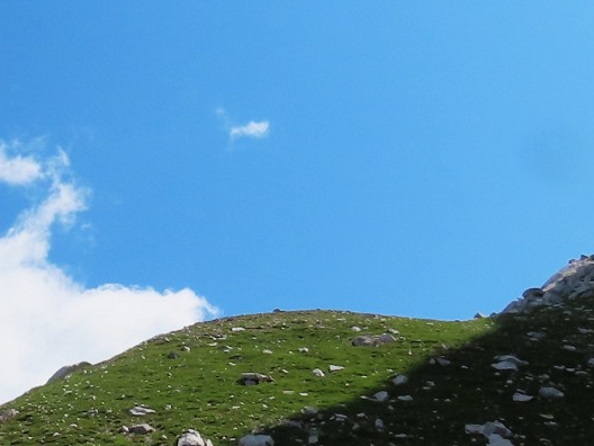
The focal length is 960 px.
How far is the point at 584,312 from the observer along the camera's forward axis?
2132 inches

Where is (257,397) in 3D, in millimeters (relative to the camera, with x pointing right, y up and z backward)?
(-1830, -7856, -42732)

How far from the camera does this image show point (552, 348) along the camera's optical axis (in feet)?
156

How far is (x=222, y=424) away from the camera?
128 feet

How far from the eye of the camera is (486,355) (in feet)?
153

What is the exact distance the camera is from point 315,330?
187 ft

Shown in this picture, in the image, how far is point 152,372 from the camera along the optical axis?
49321 millimetres

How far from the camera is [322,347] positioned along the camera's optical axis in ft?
170

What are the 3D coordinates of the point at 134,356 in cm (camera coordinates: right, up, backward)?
(-948, -773, -5462)

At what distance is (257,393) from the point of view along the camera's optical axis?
1705 inches

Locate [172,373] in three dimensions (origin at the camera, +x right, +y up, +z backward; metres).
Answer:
(-6.44, -7.74, -48.57)

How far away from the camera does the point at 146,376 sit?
159ft
